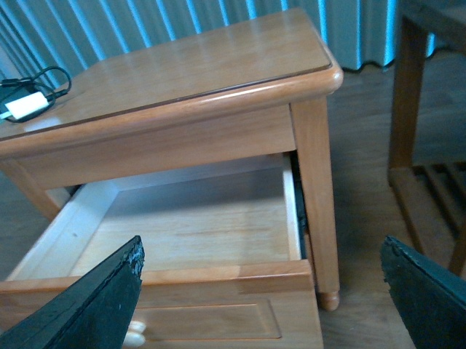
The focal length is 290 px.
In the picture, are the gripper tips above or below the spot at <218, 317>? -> Above
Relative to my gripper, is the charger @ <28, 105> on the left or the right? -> left
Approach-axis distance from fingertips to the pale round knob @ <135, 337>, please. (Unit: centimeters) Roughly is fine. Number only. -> 9
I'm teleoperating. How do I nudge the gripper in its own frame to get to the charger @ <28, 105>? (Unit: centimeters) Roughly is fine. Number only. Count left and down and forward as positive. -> (29, 4, 32)
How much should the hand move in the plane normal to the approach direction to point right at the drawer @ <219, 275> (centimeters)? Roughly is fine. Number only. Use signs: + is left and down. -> (2, 12)
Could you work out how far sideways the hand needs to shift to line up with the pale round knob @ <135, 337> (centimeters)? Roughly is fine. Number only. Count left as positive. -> 11
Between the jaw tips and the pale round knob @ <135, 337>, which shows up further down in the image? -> The pale round knob @ <135, 337>
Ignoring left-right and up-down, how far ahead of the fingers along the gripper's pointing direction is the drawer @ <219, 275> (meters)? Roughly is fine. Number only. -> 0.09
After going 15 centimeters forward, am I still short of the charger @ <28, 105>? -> Yes
